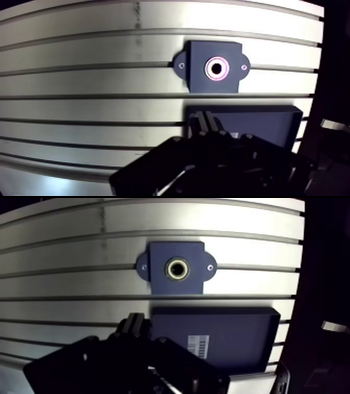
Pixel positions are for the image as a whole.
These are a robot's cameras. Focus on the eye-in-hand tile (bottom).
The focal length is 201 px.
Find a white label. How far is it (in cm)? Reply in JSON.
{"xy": [199, 345], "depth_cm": 34.1}
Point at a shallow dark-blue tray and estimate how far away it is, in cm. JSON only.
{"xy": [235, 328], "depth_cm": 33.1}
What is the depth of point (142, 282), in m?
0.306
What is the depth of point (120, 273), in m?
0.300
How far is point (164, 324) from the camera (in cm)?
32.6
